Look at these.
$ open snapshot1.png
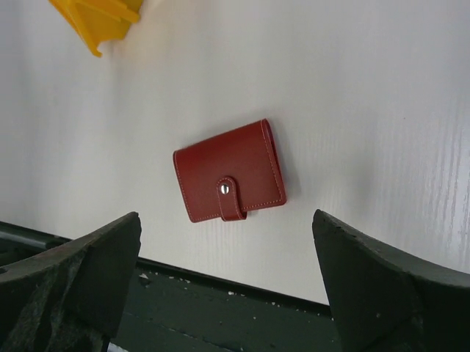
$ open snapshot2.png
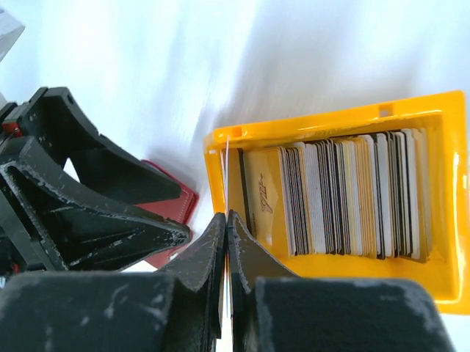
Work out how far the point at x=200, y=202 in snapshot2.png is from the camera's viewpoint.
About 30.5 cm.
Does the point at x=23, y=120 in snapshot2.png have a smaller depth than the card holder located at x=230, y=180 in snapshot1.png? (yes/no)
Yes.
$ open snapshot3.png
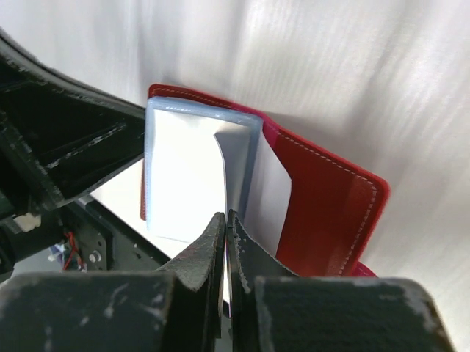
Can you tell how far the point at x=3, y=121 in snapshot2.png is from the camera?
About 15.5 cm.
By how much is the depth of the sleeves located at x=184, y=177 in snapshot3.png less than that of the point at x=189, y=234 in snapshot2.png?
2.9 cm.
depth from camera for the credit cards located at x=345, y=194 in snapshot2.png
About 21.1 cm.
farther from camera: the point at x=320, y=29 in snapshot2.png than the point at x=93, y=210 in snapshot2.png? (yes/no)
Yes.
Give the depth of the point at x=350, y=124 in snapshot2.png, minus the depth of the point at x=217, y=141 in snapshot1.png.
-10.3 cm.
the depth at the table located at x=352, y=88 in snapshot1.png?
About 22.3 cm.
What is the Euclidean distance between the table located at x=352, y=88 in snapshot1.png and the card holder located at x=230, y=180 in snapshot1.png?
About 12.6 cm.
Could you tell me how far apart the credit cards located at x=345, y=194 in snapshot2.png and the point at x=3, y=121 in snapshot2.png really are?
About 21.9 cm.
